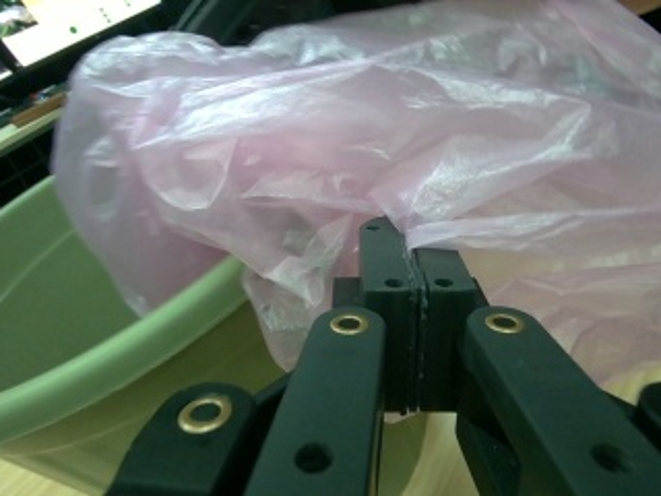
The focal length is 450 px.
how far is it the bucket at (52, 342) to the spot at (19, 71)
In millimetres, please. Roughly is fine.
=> 1808
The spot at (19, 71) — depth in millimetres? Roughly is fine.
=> 1645
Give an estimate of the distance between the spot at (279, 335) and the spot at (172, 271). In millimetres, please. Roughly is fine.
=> 45
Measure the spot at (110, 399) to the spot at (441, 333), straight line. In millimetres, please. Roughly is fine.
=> 96
